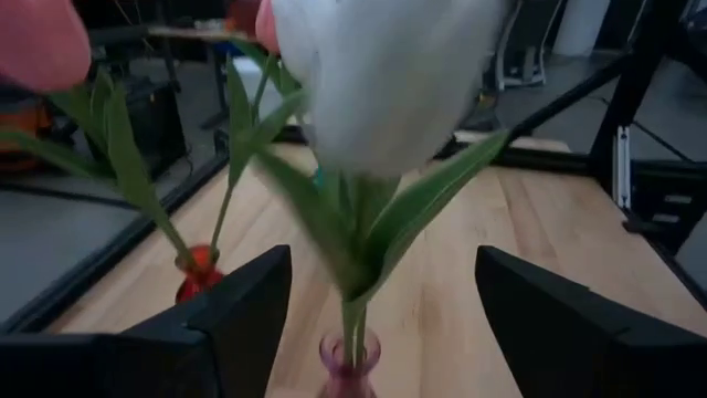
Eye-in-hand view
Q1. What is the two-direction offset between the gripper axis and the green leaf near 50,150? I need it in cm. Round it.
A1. It's 16 centimetres left and 2 centimetres up.

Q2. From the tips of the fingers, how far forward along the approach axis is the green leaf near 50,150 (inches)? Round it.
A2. Roughly 3 inches ahead of the tips.

